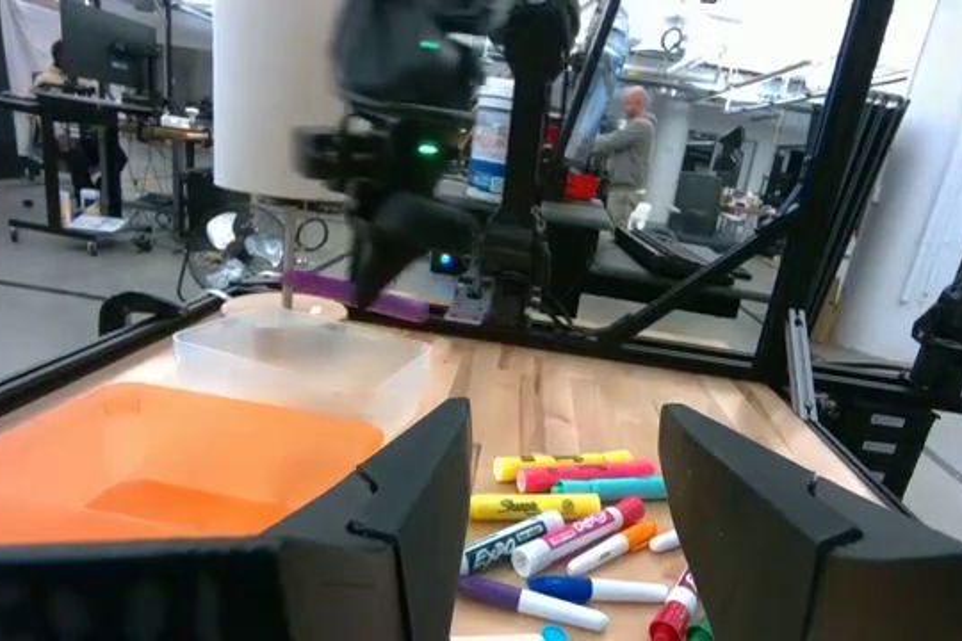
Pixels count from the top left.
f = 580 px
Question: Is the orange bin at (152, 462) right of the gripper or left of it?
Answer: Left.

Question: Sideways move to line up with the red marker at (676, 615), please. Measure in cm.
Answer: Right 7.3 cm.

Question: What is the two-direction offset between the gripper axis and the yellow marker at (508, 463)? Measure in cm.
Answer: Left 2.0 cm; down 19.1 cm.

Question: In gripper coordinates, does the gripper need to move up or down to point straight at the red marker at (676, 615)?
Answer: Down.

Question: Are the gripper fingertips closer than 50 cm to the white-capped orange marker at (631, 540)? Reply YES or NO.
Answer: YES.

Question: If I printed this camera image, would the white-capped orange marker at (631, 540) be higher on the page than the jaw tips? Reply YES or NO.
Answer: NO.

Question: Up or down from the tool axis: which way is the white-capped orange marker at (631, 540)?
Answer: Down.

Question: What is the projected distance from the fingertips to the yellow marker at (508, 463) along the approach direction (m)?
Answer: About 0.277 m.

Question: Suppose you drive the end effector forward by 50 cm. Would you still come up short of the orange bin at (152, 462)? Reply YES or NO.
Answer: NO.

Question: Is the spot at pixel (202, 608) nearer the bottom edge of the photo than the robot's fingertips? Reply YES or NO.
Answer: YES.

